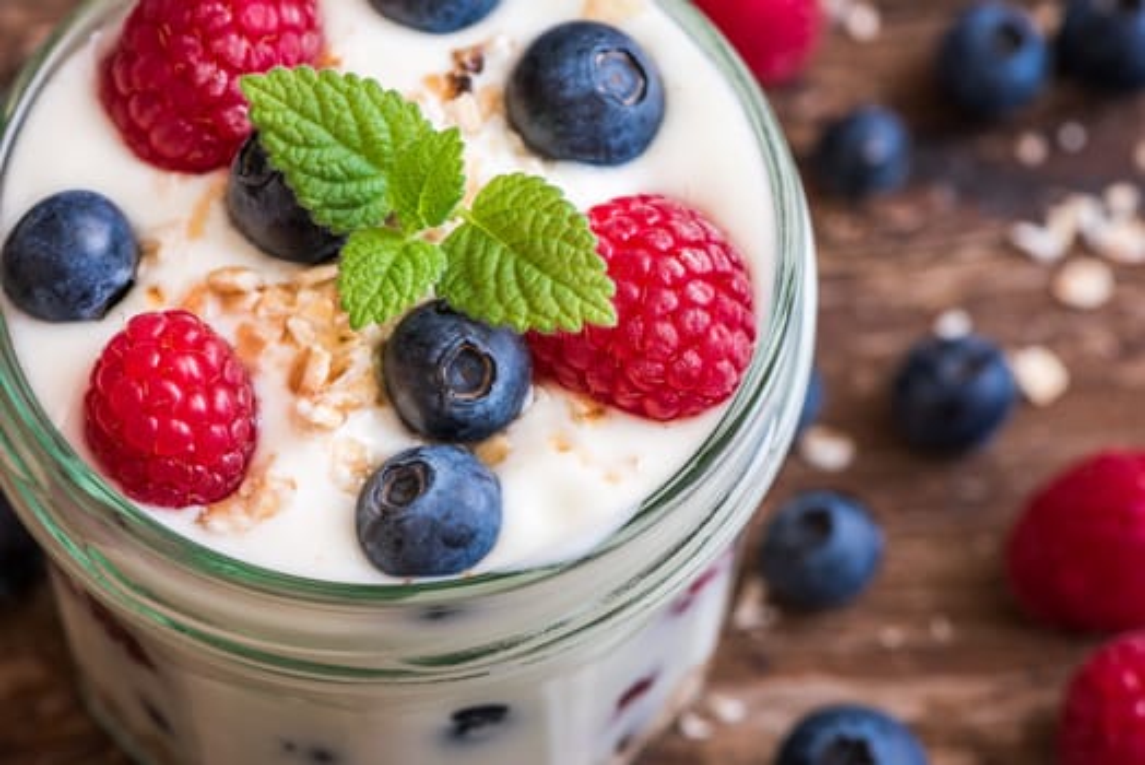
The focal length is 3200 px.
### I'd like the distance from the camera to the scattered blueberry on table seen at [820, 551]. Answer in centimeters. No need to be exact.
Estimated at 36 cm.

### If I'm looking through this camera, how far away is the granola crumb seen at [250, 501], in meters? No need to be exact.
Close to 0.29 m.

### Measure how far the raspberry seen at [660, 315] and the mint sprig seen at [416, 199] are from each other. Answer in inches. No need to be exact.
That's roughly 1 in.

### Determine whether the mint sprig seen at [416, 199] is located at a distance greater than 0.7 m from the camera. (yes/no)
No

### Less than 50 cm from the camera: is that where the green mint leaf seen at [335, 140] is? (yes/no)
Yes

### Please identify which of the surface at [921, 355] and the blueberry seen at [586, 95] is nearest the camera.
Going with the blueberry seen at [586, 95].

